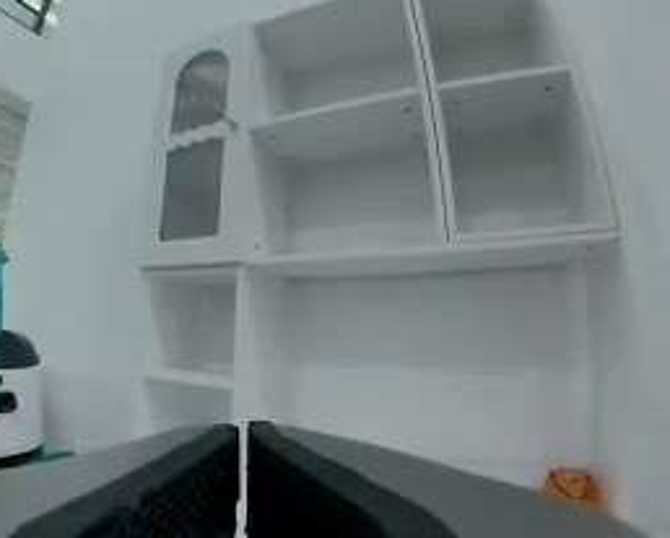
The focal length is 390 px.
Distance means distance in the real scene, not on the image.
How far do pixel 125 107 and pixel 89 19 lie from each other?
0.944 meters

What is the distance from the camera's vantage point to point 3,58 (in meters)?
1.529

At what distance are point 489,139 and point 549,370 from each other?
541 mm

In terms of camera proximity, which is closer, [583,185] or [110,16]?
[583,185]

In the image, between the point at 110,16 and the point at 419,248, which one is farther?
the point at 110,16

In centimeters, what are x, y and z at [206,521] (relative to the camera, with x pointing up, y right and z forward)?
(-6.5, -3.0, 8.8)

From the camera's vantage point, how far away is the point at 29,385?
106.3cm

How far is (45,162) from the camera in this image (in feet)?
5.018

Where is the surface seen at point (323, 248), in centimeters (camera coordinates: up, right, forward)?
(5.3, -2.9, 101.7)

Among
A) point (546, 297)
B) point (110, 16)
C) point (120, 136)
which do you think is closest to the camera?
point (546, 297)

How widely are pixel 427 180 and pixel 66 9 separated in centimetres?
259.6

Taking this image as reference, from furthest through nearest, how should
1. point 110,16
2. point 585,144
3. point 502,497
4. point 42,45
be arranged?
point 42,45
point 110,16
point 585,144
point 502,497

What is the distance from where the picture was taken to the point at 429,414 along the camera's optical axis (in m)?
0.886

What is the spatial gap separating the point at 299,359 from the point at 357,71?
81.1cm

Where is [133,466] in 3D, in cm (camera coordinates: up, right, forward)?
(-4.6, -4.3, 7.7)

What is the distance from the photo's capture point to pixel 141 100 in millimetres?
1327

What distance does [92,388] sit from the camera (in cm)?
118.3

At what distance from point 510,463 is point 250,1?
1.590m

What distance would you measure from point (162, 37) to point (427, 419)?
1660mm

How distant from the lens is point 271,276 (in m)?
0.918

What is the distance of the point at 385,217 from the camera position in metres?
0.979

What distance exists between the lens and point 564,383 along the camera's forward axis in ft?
2.648

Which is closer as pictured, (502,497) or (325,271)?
(502,497)
